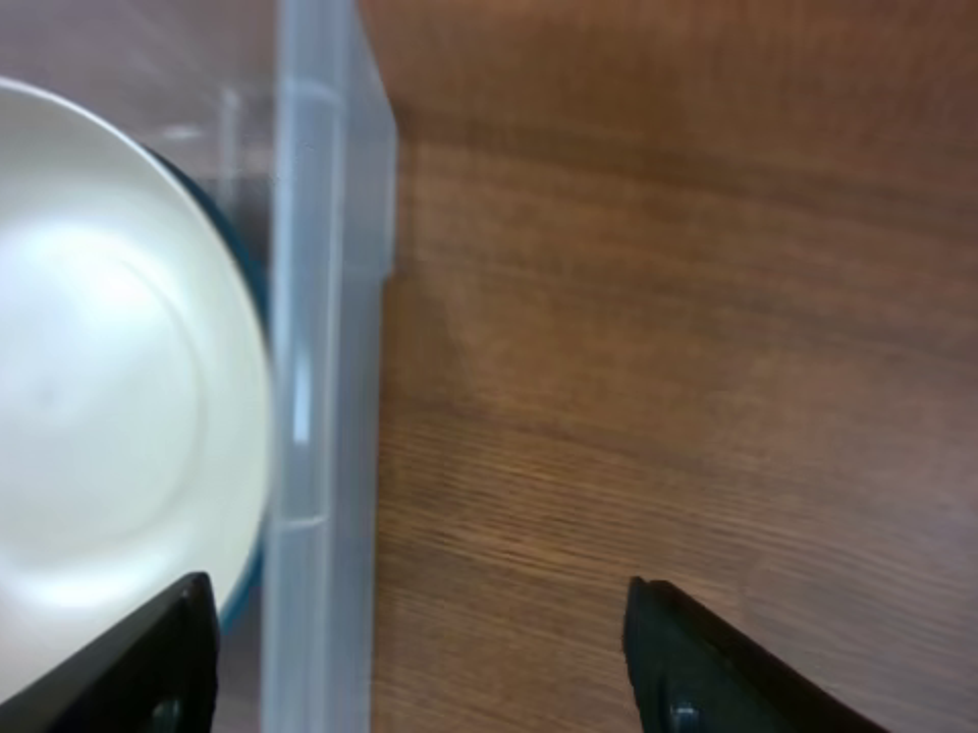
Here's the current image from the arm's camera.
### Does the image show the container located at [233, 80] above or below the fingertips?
Above.

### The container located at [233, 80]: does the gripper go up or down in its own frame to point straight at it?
Up.

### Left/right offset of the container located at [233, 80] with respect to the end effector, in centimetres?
Left 8.6 centimetres.

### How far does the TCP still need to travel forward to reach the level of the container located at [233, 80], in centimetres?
22.2 centimetres.

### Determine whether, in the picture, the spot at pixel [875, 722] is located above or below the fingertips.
Below.

